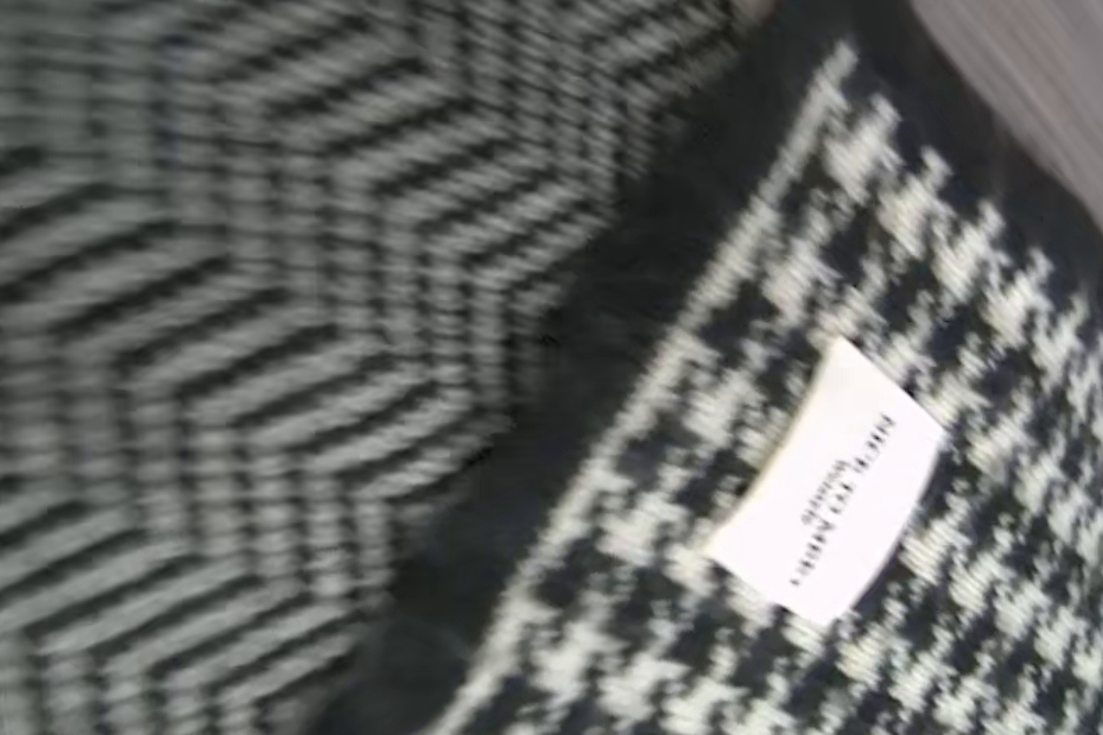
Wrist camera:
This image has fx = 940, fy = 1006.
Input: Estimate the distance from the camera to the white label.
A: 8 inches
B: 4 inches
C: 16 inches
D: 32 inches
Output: A
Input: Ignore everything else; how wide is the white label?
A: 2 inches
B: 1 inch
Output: A
